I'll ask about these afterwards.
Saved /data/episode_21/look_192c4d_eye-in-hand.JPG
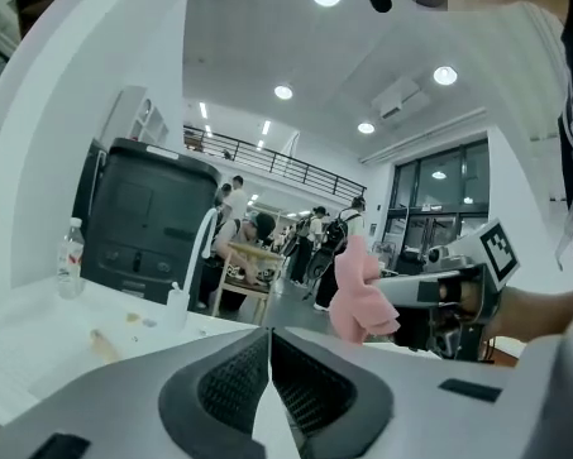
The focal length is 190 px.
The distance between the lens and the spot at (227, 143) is 20.7 feet.
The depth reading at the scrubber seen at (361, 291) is 0.6 feet.
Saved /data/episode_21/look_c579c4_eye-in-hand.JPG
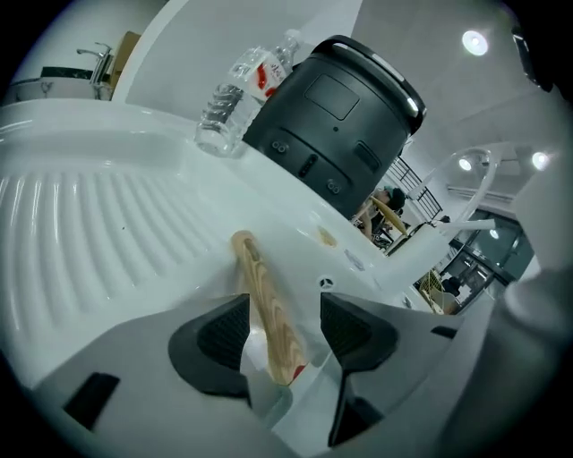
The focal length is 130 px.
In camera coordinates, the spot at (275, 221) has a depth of 0.5 feet.
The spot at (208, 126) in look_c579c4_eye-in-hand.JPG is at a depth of 0.5 feet.
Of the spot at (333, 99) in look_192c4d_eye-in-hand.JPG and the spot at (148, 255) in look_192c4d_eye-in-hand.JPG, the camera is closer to the spot at (148, 255) in look_192c4d_eye-in-hand.JPG.
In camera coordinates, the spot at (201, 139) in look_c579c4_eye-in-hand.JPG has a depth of 0.5 feet.
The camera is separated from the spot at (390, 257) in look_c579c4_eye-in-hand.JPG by 0.6 feet.
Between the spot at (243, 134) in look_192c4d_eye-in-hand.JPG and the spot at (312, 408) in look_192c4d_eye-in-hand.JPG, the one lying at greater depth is the spot at (243, 134) in look_192c4d_eye-in-hand.JPG.
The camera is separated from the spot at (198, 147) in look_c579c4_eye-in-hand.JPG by 0.5 feet.
